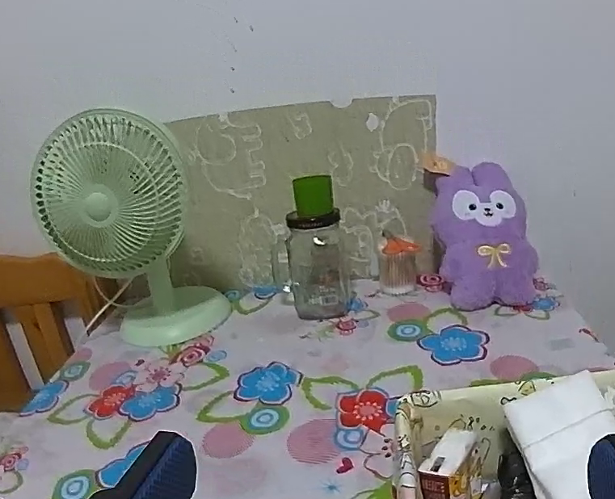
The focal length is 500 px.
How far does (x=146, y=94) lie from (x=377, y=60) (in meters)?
0.36

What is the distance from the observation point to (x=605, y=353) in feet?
1.59

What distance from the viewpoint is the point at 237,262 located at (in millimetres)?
816

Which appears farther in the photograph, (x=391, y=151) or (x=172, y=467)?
(x=391, y=151)

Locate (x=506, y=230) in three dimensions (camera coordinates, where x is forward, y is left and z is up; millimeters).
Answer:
(635, -266, 29)

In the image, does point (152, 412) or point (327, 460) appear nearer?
point (327, 460)

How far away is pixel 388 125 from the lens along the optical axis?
72.7cm

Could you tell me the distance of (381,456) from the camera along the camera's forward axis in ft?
1.30

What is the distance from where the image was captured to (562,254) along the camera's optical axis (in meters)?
0.75

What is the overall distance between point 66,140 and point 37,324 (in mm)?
471

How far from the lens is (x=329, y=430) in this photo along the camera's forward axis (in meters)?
0.44

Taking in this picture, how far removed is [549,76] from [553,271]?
1.076 ft

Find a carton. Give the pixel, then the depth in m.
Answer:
(449, 489), 0.257 m

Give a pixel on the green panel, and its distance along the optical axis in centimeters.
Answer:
[313, 197], 63.7 centimeters

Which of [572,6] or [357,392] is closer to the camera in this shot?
[357,392]

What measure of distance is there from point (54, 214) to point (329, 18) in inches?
18.33

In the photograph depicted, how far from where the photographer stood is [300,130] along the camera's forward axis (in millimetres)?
743

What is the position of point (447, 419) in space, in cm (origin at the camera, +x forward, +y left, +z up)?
(30.9, -9.2, -11.3)

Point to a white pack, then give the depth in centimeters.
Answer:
[561, 449], 24.6 centimeters

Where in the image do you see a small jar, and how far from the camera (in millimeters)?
[399,267], 701 millimeters

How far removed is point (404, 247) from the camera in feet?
2.22
